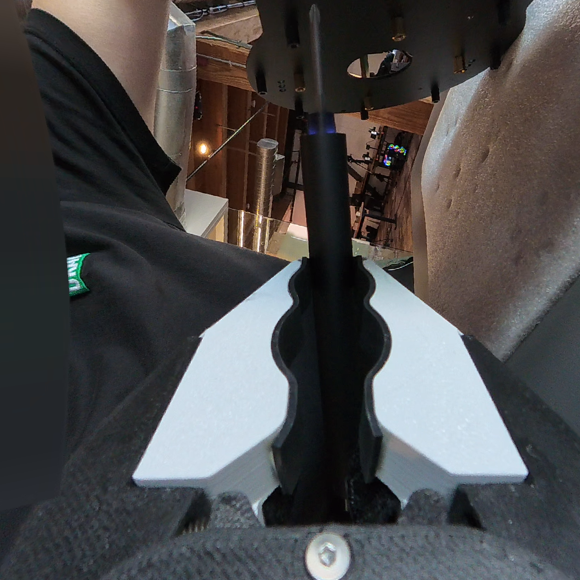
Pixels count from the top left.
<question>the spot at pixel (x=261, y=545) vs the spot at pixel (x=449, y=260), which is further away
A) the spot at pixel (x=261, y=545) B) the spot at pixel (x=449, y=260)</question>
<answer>B)</answer>
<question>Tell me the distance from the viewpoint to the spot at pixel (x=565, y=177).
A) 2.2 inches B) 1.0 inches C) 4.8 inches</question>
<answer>C)</answer>
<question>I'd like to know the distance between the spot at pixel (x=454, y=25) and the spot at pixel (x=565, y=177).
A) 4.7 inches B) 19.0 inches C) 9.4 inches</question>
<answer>A)</answer>
